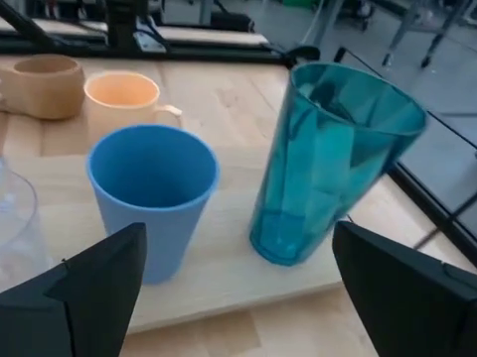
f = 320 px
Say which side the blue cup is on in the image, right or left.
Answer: Left
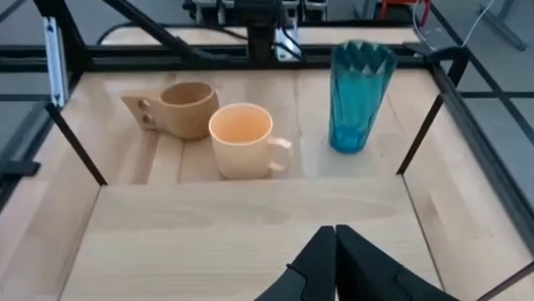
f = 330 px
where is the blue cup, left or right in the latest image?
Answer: Right
